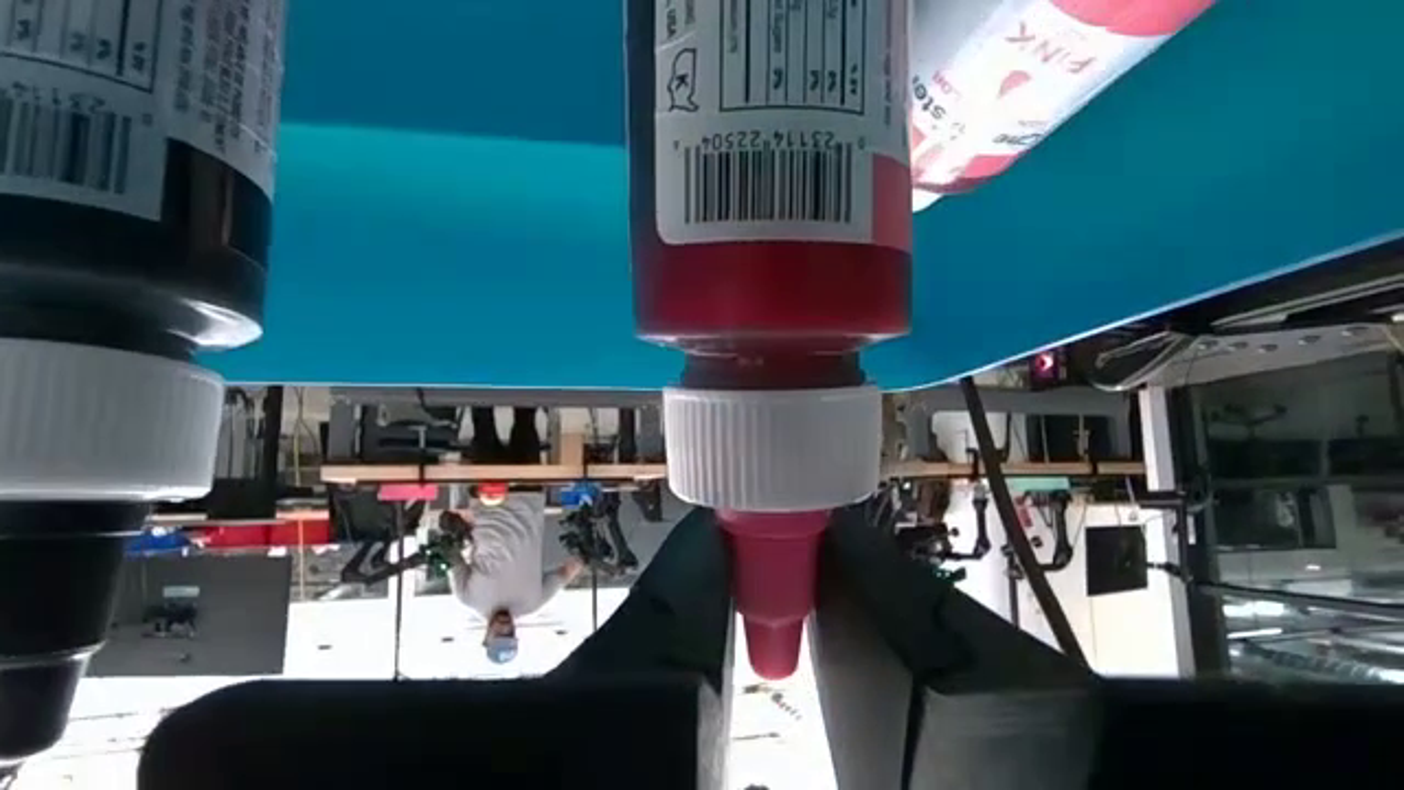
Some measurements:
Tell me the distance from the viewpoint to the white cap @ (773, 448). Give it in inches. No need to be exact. 3
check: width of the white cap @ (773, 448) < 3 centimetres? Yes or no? yes
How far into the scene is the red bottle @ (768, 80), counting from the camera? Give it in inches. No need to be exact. 3
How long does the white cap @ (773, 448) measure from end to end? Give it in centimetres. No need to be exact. 3
